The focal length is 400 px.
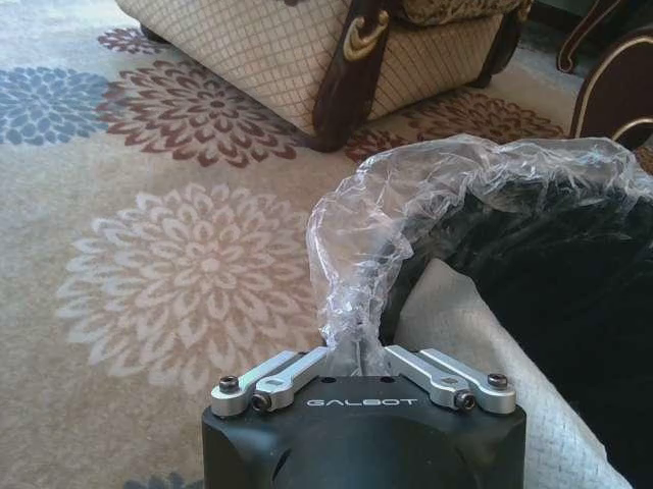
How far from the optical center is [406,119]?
1159 mm

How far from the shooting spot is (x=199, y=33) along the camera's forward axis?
0.991 metres

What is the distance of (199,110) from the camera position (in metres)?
1.003

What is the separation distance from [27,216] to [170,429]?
46.0 centimetres

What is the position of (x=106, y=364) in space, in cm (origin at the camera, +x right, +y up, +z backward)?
(-29.0, -15.0, -52.3)

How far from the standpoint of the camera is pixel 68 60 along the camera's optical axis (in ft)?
3.536

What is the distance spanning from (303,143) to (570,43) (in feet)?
4.704

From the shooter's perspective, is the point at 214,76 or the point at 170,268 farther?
the point at 214,76

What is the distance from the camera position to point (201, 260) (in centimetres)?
67.1

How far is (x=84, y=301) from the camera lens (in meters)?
0.581

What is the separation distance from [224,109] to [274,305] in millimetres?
624

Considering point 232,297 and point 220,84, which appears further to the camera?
point 220,84

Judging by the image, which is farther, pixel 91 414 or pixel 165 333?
pixel 165 333

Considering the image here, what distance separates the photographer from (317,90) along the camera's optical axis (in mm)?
830

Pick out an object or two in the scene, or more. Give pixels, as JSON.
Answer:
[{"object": "trash bin", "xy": [530, 255]}]

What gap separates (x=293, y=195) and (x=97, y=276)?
0.388 metres

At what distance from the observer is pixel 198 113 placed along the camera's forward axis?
39.14 inches

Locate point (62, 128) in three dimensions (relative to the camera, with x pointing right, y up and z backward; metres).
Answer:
(-0.572, 0.262, -0.858)
